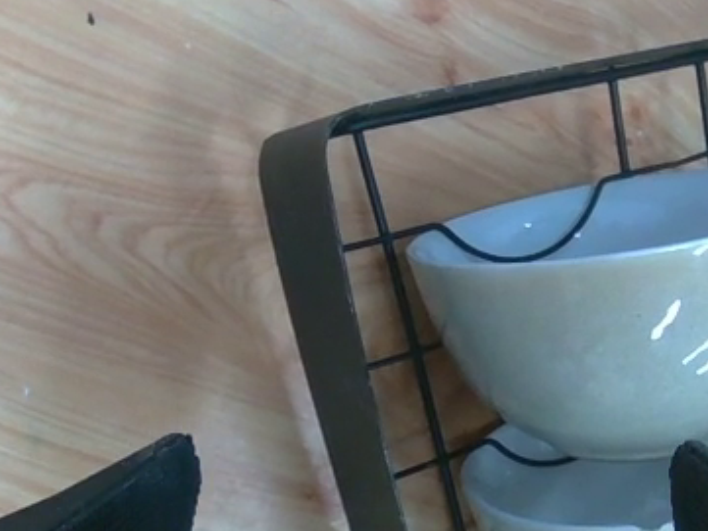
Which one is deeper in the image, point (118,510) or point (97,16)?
Point (97,16)
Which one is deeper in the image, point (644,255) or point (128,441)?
Point (128,441)
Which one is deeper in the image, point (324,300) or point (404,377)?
Point (404,377)
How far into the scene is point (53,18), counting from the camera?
~24.2 centimeters
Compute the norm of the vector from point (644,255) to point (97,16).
~16.2 centimeters
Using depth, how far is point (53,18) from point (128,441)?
~11.7 centimeters
